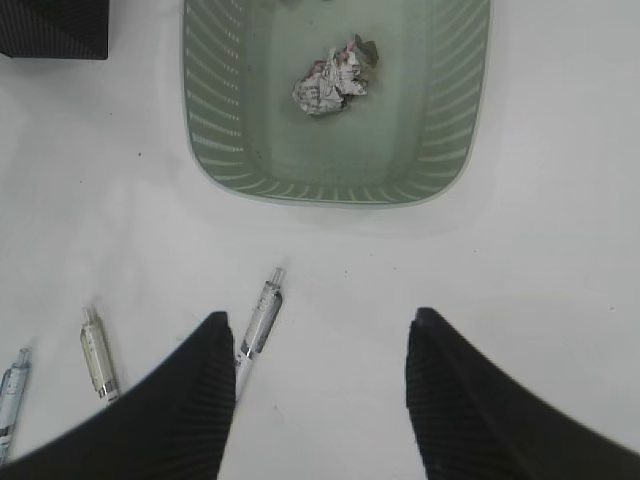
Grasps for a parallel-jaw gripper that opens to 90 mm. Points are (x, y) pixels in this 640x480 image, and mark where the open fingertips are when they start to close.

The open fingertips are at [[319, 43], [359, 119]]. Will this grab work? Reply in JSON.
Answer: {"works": false, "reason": "blocked"}

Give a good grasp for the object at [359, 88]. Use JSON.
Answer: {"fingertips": [[335, 38], [370, 106]]}

